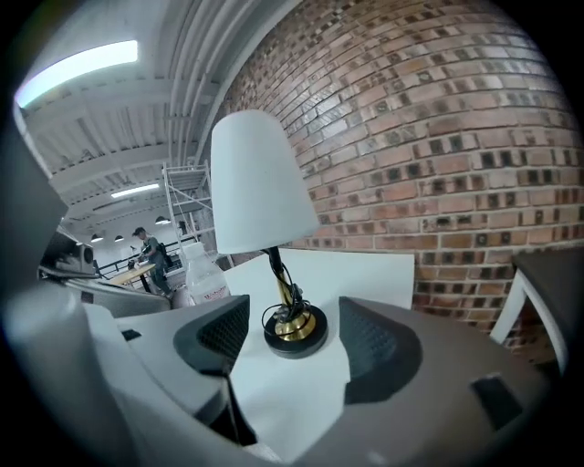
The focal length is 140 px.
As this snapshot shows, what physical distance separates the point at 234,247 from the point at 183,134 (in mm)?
2855

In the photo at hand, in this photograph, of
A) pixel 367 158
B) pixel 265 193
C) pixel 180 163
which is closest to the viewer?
pixel 265 193

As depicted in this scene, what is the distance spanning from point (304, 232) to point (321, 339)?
19.7cm

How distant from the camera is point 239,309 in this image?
7.3 cm

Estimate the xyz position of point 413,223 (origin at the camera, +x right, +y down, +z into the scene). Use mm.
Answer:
(408, -27, 377)

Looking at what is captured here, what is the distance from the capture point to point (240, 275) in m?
0.615

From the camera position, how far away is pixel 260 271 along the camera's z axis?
62.7cm

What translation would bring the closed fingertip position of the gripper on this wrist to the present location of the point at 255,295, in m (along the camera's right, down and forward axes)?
(-0.120, 0.164, 0.318)

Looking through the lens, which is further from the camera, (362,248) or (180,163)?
(180,163)

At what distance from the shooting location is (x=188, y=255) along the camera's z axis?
18.4cm

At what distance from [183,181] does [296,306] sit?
2433 millimetres

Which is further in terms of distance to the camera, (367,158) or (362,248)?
(362,248)

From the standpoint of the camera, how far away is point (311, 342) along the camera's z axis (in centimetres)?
19.5

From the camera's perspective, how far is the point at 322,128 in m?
0.505

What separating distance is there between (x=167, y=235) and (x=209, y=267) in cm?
553.8

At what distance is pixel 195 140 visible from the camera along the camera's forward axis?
87.03 inches

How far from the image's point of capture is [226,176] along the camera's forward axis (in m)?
0.140

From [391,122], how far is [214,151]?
530 mm

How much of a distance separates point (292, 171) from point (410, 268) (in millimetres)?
440

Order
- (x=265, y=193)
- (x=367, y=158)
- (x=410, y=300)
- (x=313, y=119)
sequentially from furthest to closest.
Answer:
1. (x=313, y=119)
2. (x=367, y=158)
3. (x=410, y=300)
4. (x=265, y=193)

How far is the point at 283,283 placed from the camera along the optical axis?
0.730 ft

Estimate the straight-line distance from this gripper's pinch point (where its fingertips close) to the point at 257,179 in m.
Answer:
0.117

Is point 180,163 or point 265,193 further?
point 180,163

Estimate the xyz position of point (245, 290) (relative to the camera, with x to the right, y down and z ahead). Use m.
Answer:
(-0.175, 0.221, 0.471)

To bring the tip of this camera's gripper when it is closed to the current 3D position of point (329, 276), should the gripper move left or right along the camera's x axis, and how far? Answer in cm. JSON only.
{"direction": "right", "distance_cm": 13.0}

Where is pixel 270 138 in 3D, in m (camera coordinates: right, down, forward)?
(-0.027, -0.112, 0.147)

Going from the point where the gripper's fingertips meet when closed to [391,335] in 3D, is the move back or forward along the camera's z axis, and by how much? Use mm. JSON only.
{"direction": "back", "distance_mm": 63}
